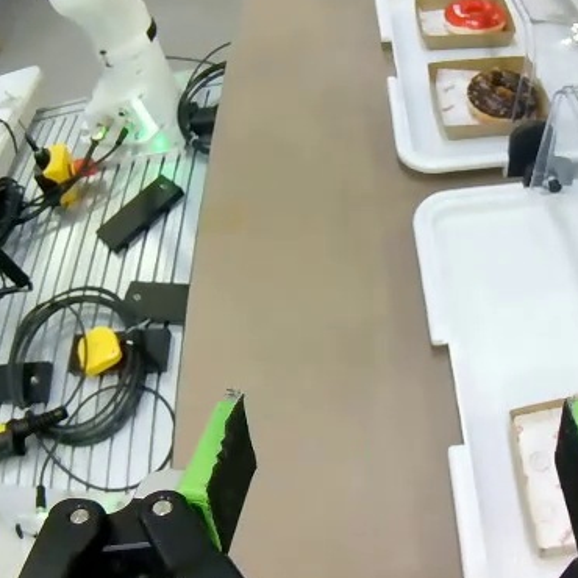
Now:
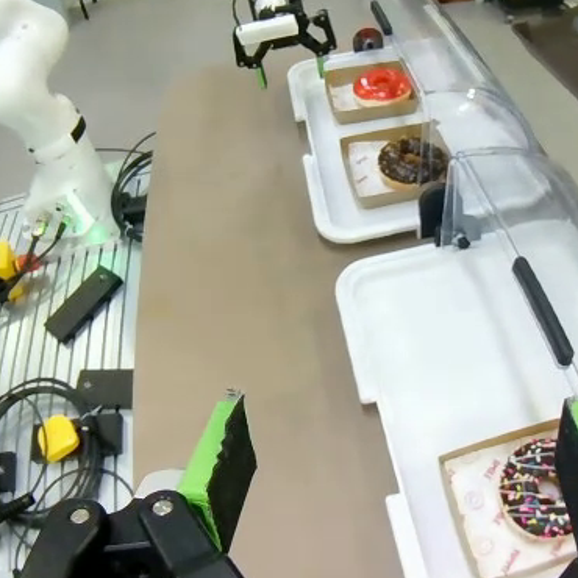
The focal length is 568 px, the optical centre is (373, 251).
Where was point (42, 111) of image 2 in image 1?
[115, 9]
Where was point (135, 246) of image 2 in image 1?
[199, 157]
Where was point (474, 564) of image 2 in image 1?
[532, 531]
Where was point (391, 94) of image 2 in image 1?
[484, 24]
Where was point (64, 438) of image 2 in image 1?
[106, 351]
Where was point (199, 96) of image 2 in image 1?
[279, 8]
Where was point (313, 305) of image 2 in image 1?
[388, 234]
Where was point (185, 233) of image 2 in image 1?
[255, 146]
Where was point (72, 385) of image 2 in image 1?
[120, 296]
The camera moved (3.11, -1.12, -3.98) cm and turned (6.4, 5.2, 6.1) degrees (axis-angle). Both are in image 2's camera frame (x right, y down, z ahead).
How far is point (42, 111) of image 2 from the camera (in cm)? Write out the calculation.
Same point in image 1: (115, 9)
Lens distortion: too large to triangulate
Estimated depth ≈ 78.9 cm
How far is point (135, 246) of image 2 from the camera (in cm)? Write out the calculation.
Same point in image 1: (199, 157)
Lens distortion: too large to triangulate
Estimated depth ≈ 94.8 cm
